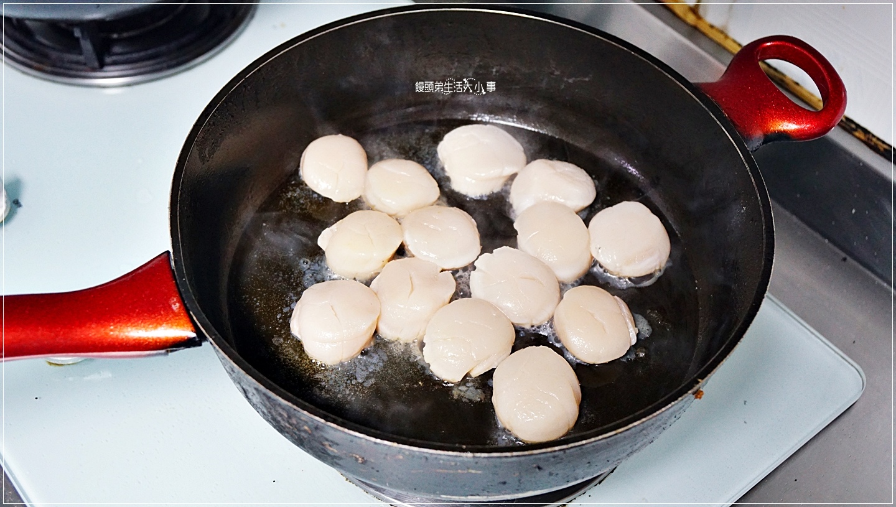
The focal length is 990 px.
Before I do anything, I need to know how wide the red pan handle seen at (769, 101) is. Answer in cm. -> 7.3 cm.
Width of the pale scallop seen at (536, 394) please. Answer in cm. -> 4.3 cm.
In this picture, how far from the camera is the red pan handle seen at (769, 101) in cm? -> 49.5 cm.
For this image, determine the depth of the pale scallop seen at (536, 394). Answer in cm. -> 44.8 cm.
